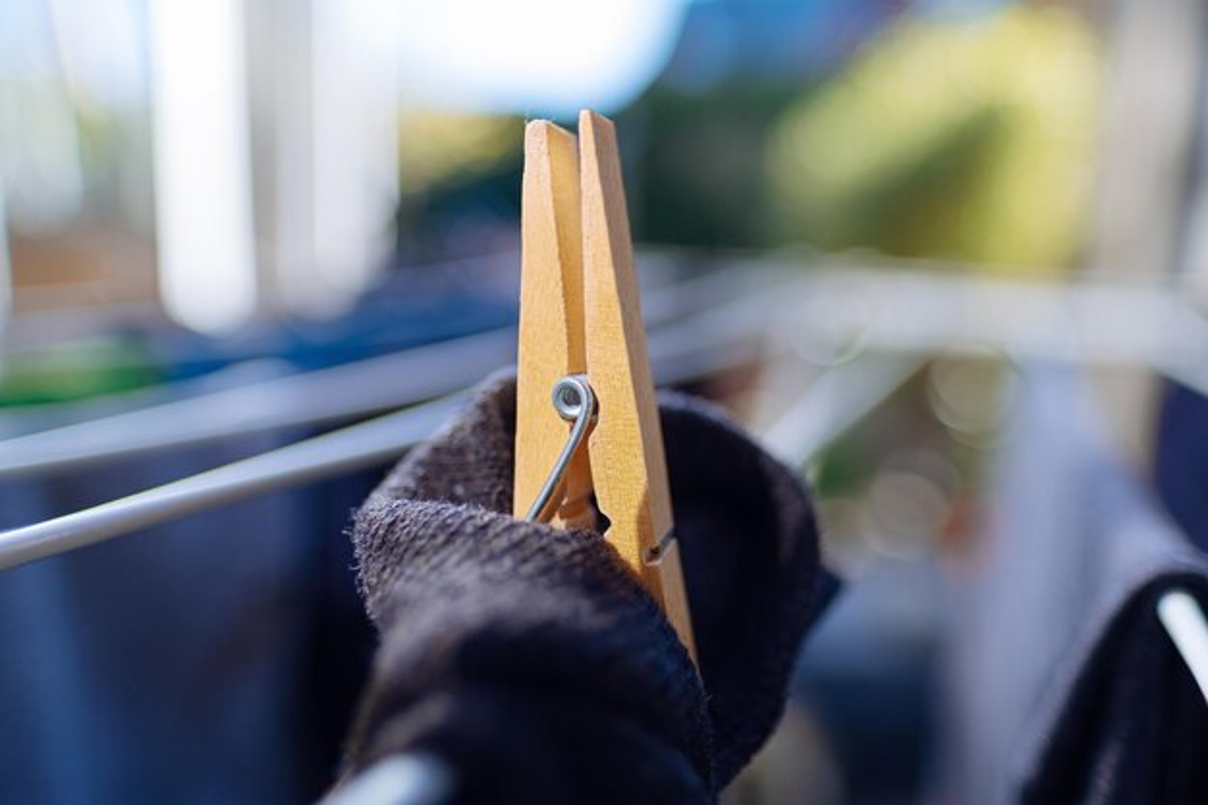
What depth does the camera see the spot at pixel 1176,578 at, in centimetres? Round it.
It's 24 cm away.

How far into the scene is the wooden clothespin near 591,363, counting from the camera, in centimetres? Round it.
20 cm.

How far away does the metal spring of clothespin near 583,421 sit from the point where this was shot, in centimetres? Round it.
Around 20 cm.

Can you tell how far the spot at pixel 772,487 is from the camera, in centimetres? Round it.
Estimated at 24 cm.

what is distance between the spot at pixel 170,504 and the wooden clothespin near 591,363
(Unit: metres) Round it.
Roughly 0.07 m.

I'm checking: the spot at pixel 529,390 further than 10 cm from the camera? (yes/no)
yes

